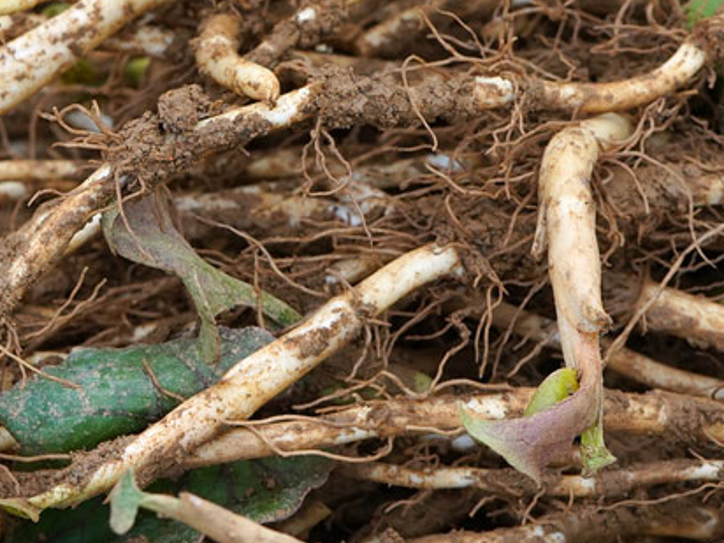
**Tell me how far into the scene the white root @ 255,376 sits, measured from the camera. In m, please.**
0.384 m.

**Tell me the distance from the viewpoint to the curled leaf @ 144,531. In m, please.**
0.386 m.

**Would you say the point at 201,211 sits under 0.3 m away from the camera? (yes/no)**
No.

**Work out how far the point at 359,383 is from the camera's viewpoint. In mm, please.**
395 mm.

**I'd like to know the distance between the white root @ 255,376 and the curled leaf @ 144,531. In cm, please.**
3.0 cm.

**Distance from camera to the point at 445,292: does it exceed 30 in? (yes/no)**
No.

